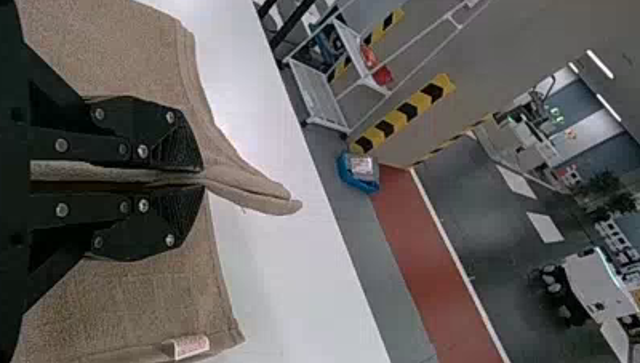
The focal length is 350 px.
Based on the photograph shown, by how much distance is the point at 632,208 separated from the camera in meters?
11.238

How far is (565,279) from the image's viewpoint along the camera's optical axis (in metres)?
4.168

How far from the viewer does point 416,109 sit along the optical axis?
217.5 cm

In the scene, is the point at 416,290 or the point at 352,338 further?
the point at 416,290

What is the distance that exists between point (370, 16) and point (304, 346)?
2.504m

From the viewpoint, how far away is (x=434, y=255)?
258.7 cm

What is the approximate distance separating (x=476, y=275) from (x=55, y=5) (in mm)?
3191

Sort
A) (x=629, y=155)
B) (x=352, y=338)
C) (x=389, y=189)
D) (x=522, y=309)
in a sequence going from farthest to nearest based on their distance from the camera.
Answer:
(x=629, y=155) → (x=522, y=309) → (x=389, y=189) → (x=352, y=338)

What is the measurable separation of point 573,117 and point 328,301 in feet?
43.772

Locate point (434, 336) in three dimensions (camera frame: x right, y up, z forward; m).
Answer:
(0.666, -0.904, 2.026)

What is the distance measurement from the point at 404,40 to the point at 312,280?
218.8 cm

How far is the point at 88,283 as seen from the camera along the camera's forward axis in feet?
0.845

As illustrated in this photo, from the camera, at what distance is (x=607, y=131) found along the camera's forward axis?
1069.1 centimetres

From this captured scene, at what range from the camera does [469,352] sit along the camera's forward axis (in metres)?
2.204

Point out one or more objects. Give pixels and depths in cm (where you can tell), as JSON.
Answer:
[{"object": "cloth", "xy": [253, 191]}, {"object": "small pale label", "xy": [191, 346], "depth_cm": 28.6}]

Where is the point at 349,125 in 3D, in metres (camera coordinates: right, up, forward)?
(0.210, 0.400, 2.473)

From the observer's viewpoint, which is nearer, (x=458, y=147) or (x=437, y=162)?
(x=437, y=162)

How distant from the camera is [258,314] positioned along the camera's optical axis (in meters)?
0.347
